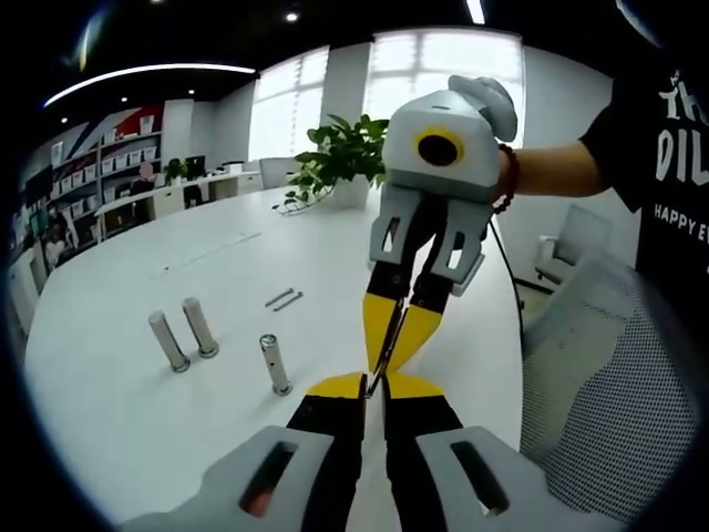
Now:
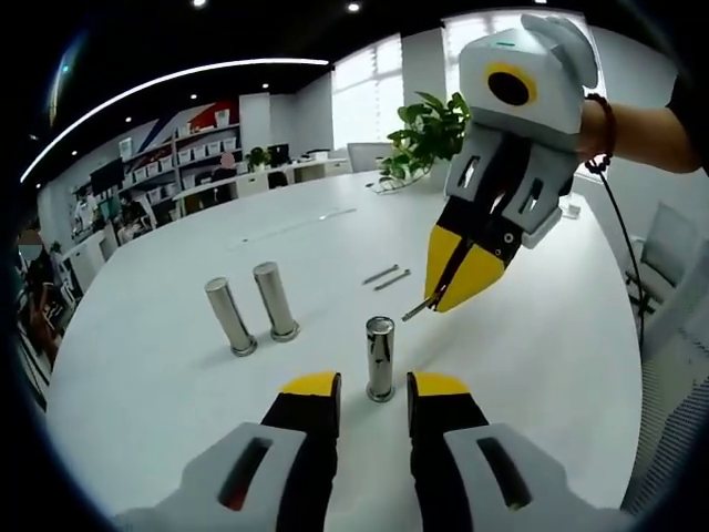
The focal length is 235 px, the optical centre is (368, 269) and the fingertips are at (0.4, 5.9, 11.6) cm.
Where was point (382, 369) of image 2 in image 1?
[276, 370]
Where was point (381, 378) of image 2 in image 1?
[279, 377]
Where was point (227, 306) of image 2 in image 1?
[166, 334]
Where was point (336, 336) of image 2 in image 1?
[247, 350]
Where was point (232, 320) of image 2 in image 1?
[170, 345]
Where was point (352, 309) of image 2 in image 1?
[257, 328]
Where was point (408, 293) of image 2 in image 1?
[300, 314]
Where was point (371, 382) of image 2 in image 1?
[272, 381]
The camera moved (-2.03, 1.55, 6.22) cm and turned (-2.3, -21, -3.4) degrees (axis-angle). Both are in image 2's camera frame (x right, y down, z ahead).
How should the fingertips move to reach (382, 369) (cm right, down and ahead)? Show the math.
Same point in image 1: (276, 370)
Lens distortion: too large to triangulate
Depth ~ 11.9 cm
Right of the camera ~ 0.7 cm
Down from the camera ~ 5.4 cm
Offset = (right, down, depth) - fingertips = (0.7, 5.4, 11.9) - (0.4, 5.9, 11.6) = (0.3, -0.5, 0.3) cm
Is that point where the fingertips would close? yes
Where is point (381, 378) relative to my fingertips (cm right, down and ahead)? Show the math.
Same point in image 1: (279, 377)
Lens distortion: too large to triangulate
Depth ~ 12.3 cm
Right of the camera ~ 0.7 cm
Down from the camera ~ 6.2 cm
Offset = (right, down, depth) - fingertips = (0.7, 6.2, 12.3) - (0.4, 5.9, 11.6) = (0.3, 0.3, 0.7) cm
Is that point where the fingertips would close? maybe
